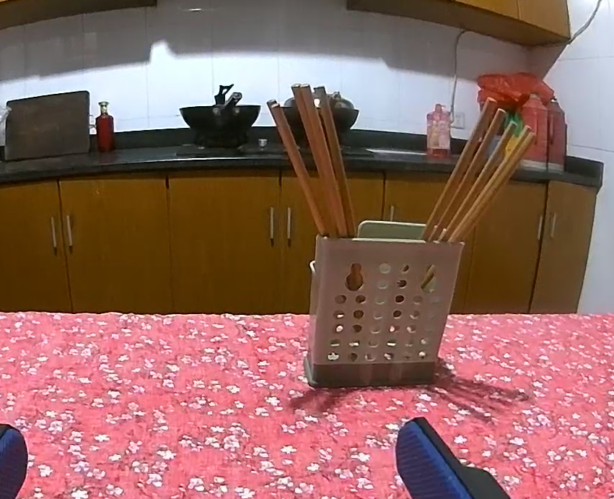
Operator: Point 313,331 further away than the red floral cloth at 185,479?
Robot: Yes.
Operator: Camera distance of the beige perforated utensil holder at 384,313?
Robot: About 39.1 cm.
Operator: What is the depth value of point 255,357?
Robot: I'd estimate 44.5 cm.
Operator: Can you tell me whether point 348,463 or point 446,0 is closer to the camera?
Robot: Point 348,463 sits closer.
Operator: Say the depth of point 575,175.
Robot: About 181.0 cm from the camera.
